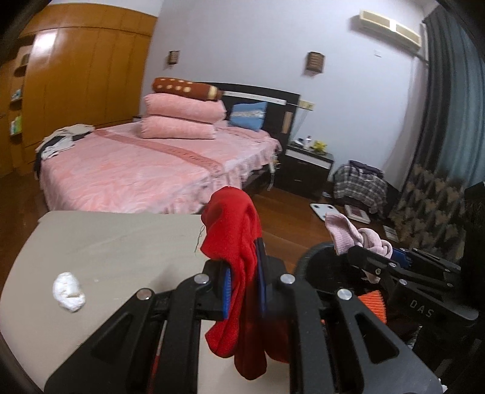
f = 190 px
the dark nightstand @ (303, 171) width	49.0 cm
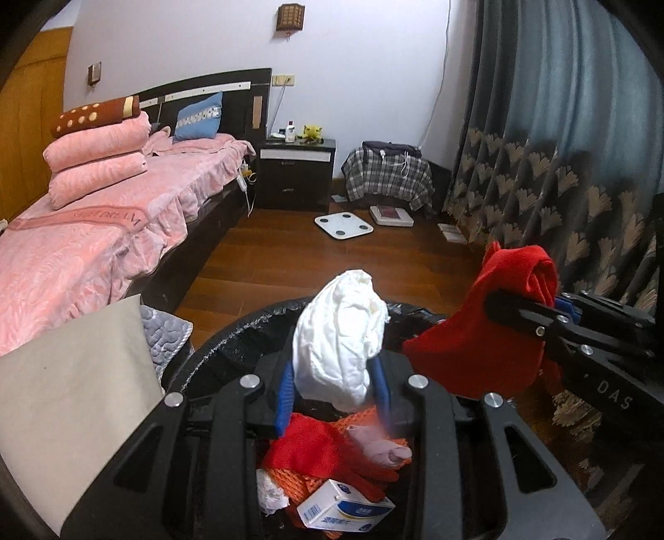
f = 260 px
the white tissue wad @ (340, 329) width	3.3 cm
